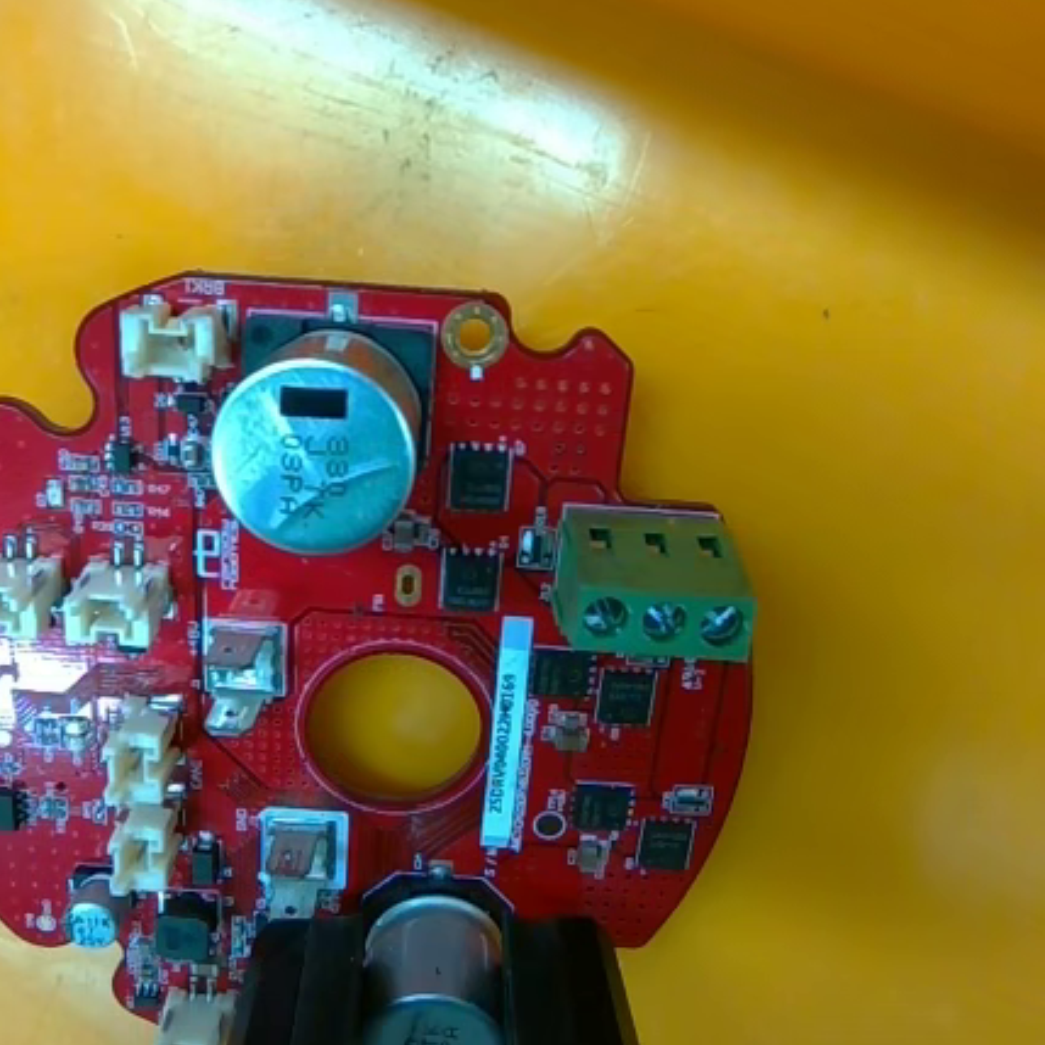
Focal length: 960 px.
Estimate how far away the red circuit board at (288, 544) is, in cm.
10.5
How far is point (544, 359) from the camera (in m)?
0.10
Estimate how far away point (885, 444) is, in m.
0.10
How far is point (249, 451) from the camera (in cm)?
8.7
